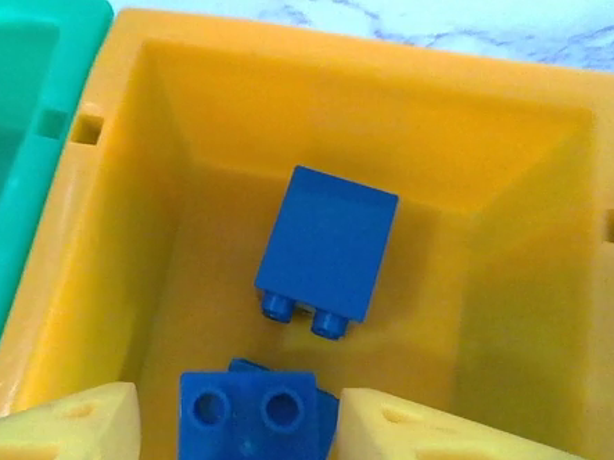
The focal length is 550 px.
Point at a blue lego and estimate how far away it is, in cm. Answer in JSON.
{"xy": [322, 262], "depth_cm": 15.2}
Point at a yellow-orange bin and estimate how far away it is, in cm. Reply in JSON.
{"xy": [503, 323], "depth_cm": 14.4}
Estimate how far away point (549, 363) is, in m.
0.115
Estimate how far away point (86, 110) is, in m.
0.123
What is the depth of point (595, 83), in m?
0.114
